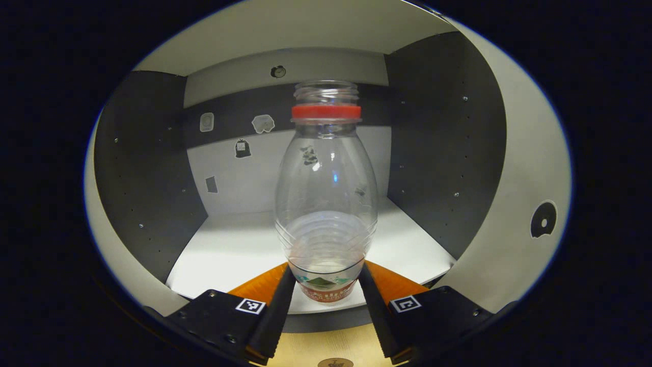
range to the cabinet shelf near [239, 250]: 0.247 metres.
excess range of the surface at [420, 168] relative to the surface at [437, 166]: 0.047 metres.
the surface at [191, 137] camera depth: 0.270 metres.
